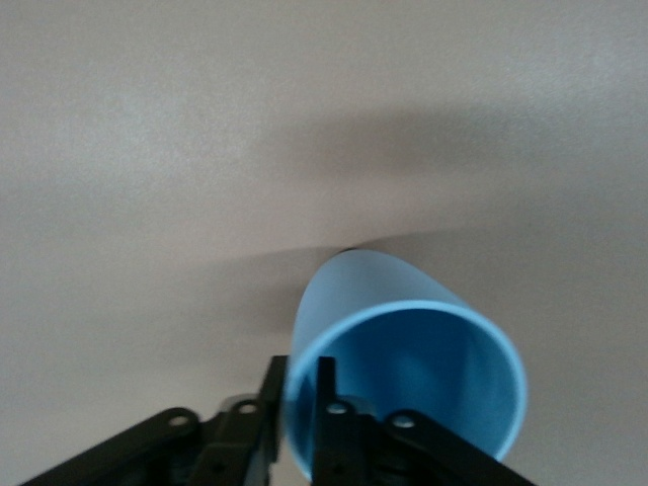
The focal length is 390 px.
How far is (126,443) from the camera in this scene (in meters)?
0.103

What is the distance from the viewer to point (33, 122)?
0.641 feet

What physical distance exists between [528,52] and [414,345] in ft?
0.520

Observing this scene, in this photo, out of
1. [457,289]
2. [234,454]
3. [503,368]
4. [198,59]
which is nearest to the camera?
[234,454]

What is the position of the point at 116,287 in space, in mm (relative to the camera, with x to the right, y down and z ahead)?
(-118, 22, 219)

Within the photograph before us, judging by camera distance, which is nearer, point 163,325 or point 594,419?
point 163,325

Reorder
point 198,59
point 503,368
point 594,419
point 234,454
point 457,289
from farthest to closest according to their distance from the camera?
point 594,419 > point 457,289 > point 198,59 > point 503,368 > point 234,454

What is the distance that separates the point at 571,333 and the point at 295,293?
0.553 ft

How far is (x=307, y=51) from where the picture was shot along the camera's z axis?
0.191 m

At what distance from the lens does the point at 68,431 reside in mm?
243

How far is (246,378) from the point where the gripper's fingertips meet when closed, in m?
0.084

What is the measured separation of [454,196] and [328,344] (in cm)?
10.5

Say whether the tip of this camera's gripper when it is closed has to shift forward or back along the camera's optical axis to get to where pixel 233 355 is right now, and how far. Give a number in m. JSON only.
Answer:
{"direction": "forward", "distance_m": 0.068}

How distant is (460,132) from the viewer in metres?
0.203

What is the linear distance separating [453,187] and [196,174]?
136 millimetres

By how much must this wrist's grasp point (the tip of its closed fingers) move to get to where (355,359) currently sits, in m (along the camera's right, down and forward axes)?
(0.026, -0.002, 0.045)

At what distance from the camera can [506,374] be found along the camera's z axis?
13.8 centimetres

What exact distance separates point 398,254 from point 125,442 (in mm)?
156

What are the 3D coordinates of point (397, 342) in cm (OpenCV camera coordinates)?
(3.8, 5.1, 21.1)

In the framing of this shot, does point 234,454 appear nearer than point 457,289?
Yes

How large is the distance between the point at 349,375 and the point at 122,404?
5.78 inches

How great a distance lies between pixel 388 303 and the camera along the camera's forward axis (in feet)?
0.414

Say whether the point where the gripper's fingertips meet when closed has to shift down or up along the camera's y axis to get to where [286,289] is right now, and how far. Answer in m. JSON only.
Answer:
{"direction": "up", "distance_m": 0.039}

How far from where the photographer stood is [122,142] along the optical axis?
199 millimetres

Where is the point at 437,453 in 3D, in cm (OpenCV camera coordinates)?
(2.8, 5.2, 9.9)

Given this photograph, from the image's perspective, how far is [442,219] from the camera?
8.46 inches

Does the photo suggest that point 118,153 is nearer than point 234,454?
No
